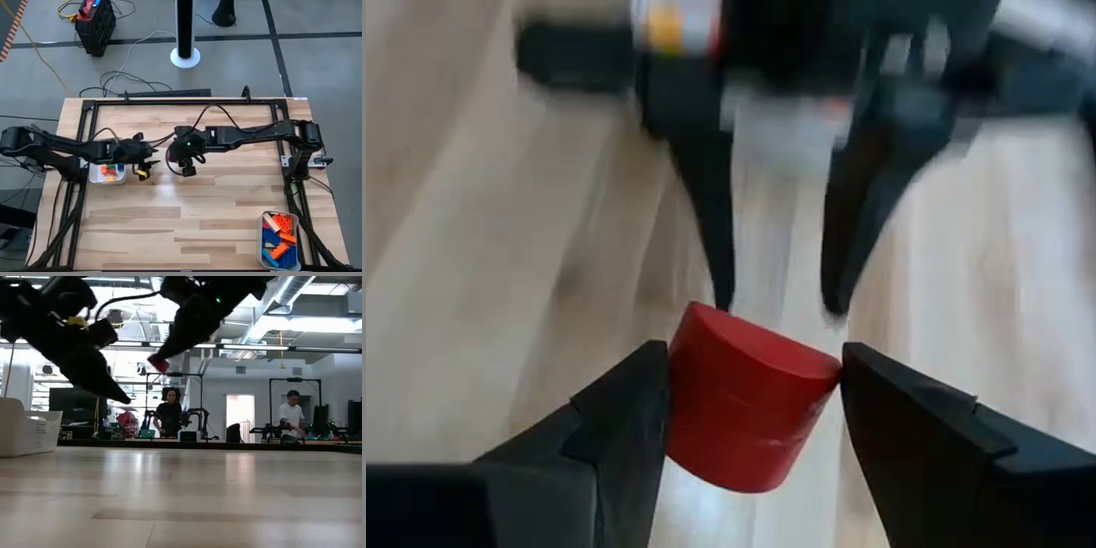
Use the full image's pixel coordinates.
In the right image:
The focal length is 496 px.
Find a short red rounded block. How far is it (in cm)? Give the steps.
Position in the image: (746, 399)
Endpoints: (705, 480), (767, 329)
Size in pixels = √((767 - 705)² + (480 - 329)²) = 163 px
Physical size ≈ 3.4 cm
Distance from the camera = focal length · physical size / size in pixels = 496 · 3.4 / 163 = 10.3 cm
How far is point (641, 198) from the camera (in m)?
0.301
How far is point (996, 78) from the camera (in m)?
0.158
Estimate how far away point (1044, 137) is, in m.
0.418
